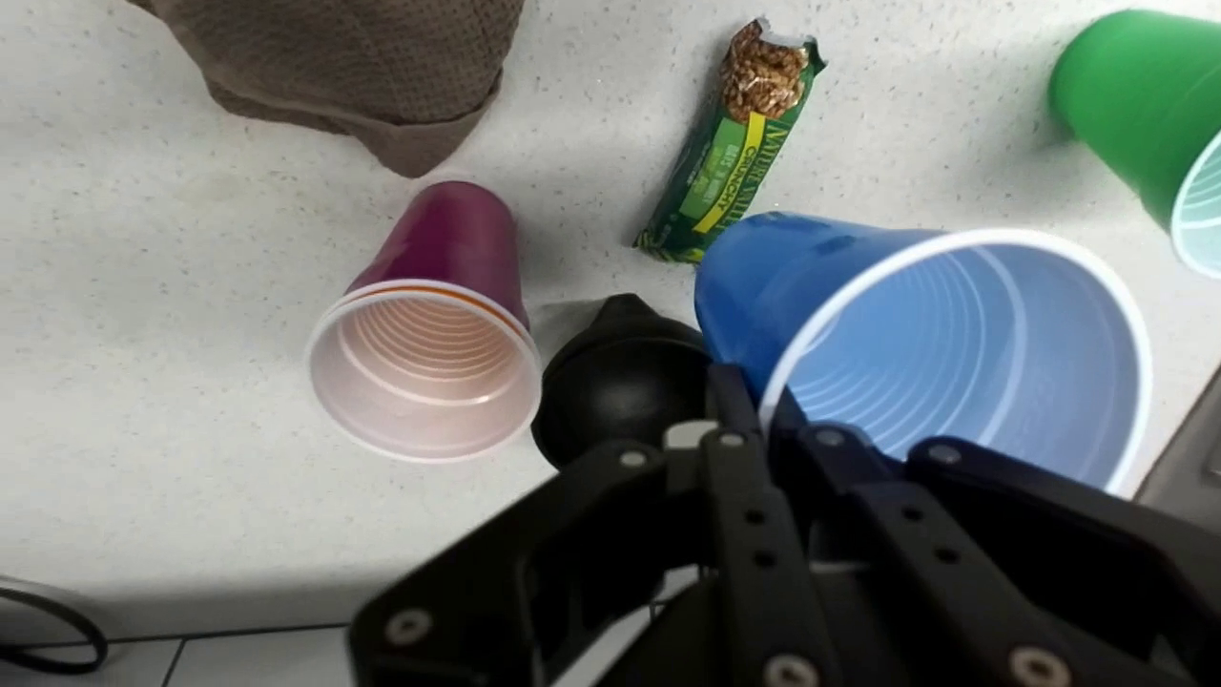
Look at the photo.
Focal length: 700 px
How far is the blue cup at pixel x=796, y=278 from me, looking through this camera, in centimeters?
16.0 cm
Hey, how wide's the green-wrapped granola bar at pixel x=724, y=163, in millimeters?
42 mm
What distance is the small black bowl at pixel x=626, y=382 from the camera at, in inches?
16.4 in
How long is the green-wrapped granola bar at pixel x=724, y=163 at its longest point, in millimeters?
120 mm
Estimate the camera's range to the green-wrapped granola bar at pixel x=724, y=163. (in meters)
0.336 m
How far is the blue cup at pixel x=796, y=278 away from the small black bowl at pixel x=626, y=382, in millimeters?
261 mm
